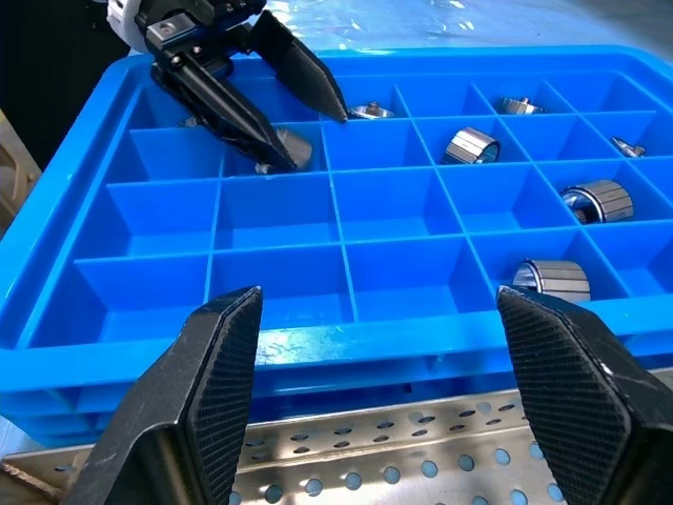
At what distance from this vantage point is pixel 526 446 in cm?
16.0

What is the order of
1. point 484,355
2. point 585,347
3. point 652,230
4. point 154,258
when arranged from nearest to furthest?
point 585,347 → point 484,355 → point 154,258 → point 652,230

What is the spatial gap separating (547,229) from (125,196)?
0.20 meters

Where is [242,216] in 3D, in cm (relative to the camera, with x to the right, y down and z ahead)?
(-4.6, -1.9, 21.5)

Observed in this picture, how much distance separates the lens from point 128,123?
228 mm

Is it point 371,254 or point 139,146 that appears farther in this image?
point 139,146

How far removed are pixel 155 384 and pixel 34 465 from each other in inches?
3.68

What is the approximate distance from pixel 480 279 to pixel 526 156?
0.10 metres

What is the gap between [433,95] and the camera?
0.28 metres

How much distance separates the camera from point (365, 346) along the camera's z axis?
0.12 m

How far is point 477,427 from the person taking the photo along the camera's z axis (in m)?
0.16

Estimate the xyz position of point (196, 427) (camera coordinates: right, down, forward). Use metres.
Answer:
(-0.019, 0.025, 0.059)

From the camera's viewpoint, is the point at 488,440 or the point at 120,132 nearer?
the point at 488,440

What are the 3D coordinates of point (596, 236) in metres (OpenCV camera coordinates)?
(0.124, -0.008, 0.191)

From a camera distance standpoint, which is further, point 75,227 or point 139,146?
point 139,146

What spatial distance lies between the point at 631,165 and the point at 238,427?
241 millimetres

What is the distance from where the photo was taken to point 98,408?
4.80 inches

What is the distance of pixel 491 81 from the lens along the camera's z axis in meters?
0.28

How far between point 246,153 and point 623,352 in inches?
7.07

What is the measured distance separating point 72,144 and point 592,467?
0.23 meters

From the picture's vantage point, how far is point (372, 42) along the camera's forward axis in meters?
0.44

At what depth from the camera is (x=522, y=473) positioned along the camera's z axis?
154 mm

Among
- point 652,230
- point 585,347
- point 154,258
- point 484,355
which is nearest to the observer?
point 585,347
